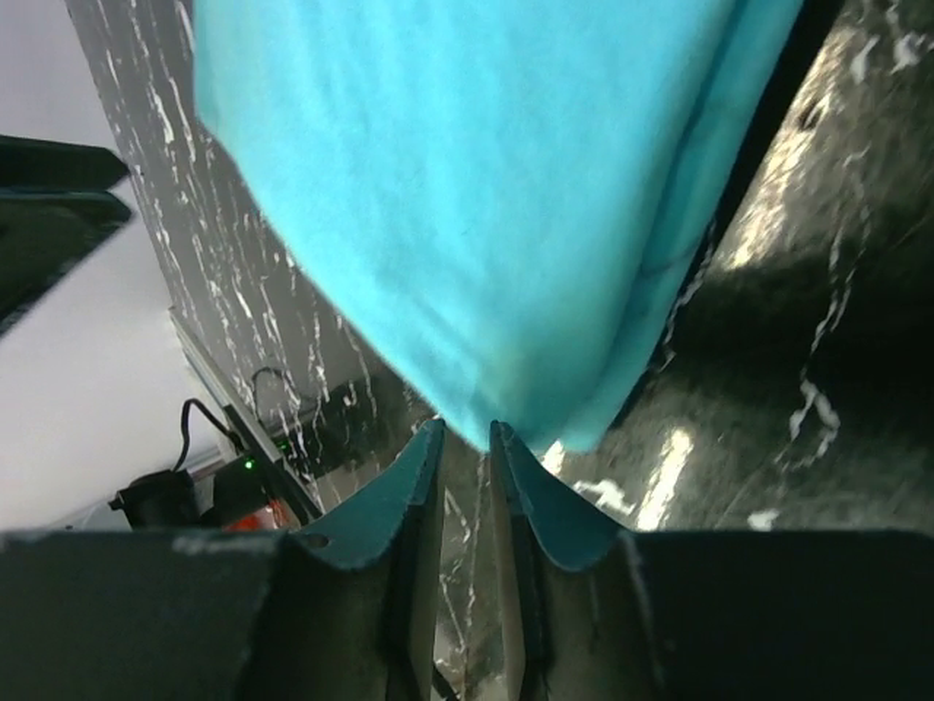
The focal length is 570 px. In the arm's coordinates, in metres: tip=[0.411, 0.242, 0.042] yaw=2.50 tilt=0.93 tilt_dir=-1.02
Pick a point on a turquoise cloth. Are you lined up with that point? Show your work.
Turquoise cloth: pixel (493, 175)
Where the gripper would land if lowered straight down: (480, 423)
Offset right in the image ≈ 0.003 m
Offset up in the image ≈ 0.065 m
Image right, in the arm's axes = (cos(yaw), sin(yaw)) = (cos(2.50), sin(2.50)) = (-0.801, 0.598)
Image up, in the arm's axes = (-sin(yaw), cos(yaw)) = (-0.598, -0.801)
Move = offset right × image right + offset up × image up = 0.003 × (-0.801, 0.598) + 0.065 × (-0.598, -0.801) = (-0.041, -0.050) m
Target = tip + move = (0.411, 0.242) + (-0.041, -0.050) = (0.370, 0.192) m
Length of the move = √((-0.041)² + (-0.050)²) = 0.065 m
Lined up (within 0.02 m)? 0.065 ≥ 0.02, so no
